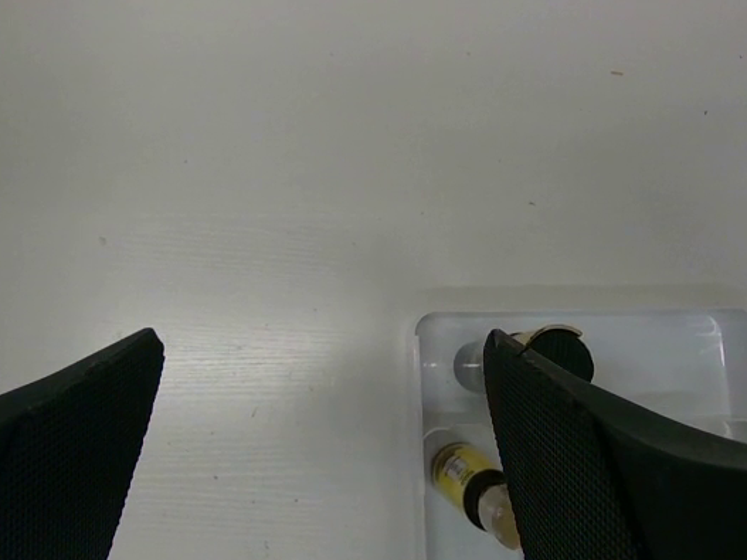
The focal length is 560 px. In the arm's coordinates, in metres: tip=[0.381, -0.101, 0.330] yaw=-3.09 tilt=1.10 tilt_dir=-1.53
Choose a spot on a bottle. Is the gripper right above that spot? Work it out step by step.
Bottle: pixel (462, 474)
Where the gripper would land: (322, 376)
Error right in the picture ≈ 0.095 m
Error up in the picture ≈ -0.066 m
Picture right, in the arm's axes = (cos(yaw), sin(yaw)) = (cos(-3.09), sin(-3.09)) = (-0.999, -0.052)
Picture up, in the arm's axes = (-sin(yaw), cos(yaw)) = (0.052, -0.999)
Move = error right × picture right + error up × picture up = 0.095 × (-0.999, -0.052) + (-0.066) × (0.052, -0.999) = (-0.098, 0.061) m
Target = tip + move = (0.381, -0.101) + (-0.098, 0.061) = (0.283, -0.040) m
Length of the move = √((-0.098)² + 0.061²) = 0.115 m
Lined up (within 0.02 m)? 0.115 ≥ 0.02, so no
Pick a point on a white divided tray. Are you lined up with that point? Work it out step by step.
White divided tray: pixel (686, 365)
Where the gripper would land: (322, 376)
Error right in the picture ≈ 0.303 m
Error up in the picture ≈ 0.011 m
Picture right, in the arm's axes = (cos(yaw), sin(yaw)) = (cos(-3.09), sin(-3.09)) = (-0.999, -0.052)
Picture up, in the arm's axes = (-sin(yaw), cos(yaw)) = (0.052, -0.999)
Move = error right × picture right + error up × picture up = 0.303 × (-0.999, -0.052) + 0.011 × (0.052, -0.999) = (-0.302, -0.027) m
Target = tip + move = (0.381, -0.101) + (-0.302, -0.027) = (0.079, -0.128) m
Length of the move = √((-0.302)² + (-0.027)²) = 0.303 m
Lined up (within 0.02 m)? 0.303 ≥ 0.02, so no
